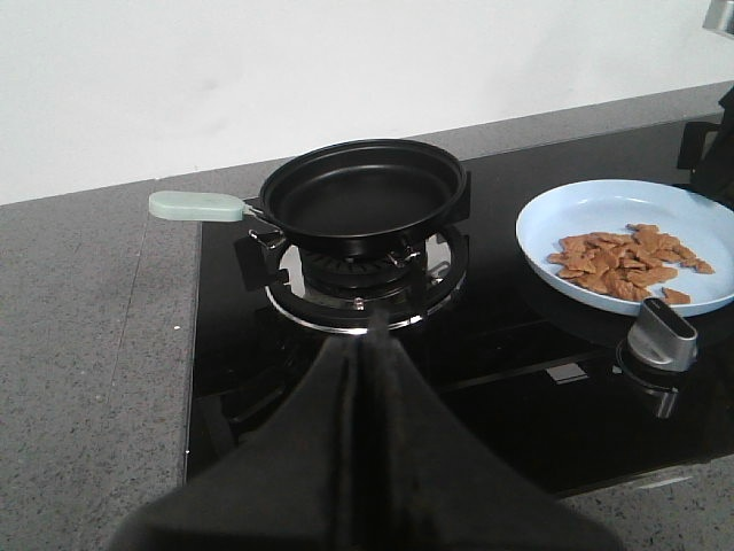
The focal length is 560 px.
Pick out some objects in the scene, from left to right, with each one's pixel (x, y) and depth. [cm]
black frying pan: [367, 198]; 48.8 cm
black gas stove: [531, 370]; 38.7 cm
brown food piece: [555, 257]; 47.3 cm
brown food piece: [571, 245]; 47.9 cm
brown food piece: [574, 262]; 45.5 cm
brown food piece: [593, 282]; 43.3 cm
brown food piece: [607, 237]; 47.9 cm
brown food piece: [619, 288]; 42.5 cm
brown food piece: [627, 263]; 44.6 cm
brown food piece: [643, 279]; 43.5 cm
brown food piece: [649, 240]; 47.6 cm
brown food piece: [668, 255]; 45.9 cm
brown food piece: [672, 296]; 42.0 cm
brown food piece: [700, 265]; 44.9 cm
white plate: [703, 225]; 49.1 cm

